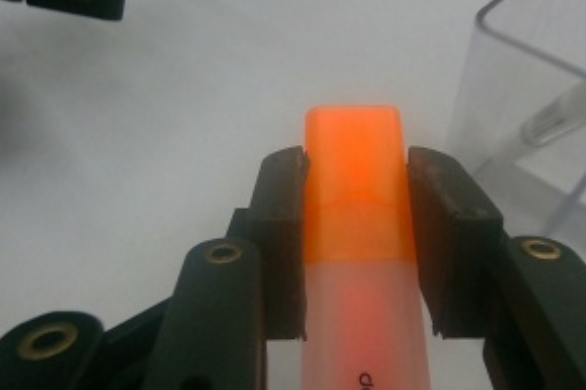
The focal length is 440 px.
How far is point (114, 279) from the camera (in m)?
0.18
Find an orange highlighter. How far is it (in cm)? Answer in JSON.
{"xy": [364, 372], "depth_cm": 7.1}
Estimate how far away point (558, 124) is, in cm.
11.0
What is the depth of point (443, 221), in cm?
7.6
